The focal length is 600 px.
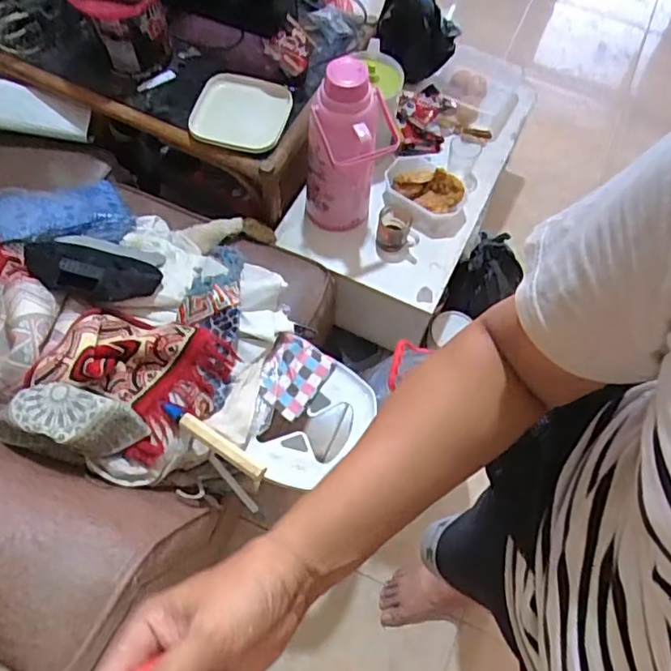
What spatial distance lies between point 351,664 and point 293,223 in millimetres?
939

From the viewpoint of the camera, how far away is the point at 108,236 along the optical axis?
1.094 meters

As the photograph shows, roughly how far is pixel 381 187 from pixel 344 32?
0.362 metres

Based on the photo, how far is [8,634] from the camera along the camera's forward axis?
59.6 centimetres

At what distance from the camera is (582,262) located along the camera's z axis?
1.085ft

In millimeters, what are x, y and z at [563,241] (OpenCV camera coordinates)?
(135, -56, 354)

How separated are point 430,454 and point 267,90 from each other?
98.0 cm

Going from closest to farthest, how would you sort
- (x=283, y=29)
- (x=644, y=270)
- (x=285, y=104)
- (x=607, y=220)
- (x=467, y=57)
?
1. (x=644, y=270)
2. (x=607, y=220)
3. (x=283, y=29)
4. (x=285, y=104)
5. (x=467, y=57)

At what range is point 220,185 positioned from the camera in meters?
1.349

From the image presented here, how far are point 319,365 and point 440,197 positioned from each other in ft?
1.573

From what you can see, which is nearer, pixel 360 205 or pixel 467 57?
pixel 360 205

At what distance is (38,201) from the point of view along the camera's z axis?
112.5 cm

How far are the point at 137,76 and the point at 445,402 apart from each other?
107.4 cm

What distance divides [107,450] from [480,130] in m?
1.073

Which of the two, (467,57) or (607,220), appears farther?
(467,57)

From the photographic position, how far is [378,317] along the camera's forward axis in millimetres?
1236

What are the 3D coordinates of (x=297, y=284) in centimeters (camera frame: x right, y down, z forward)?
(-7.5, -9.8, 116.0)

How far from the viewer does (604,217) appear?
0.320 meters

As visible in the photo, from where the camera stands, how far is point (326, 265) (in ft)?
4.065

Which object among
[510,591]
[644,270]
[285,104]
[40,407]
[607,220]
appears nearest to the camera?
[644,270]

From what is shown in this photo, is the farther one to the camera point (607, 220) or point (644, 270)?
point (607, 220)

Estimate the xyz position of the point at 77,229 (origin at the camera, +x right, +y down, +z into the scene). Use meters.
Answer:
(-0.466, -0.191, 1.079)

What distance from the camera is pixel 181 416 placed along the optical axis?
2.832 ft
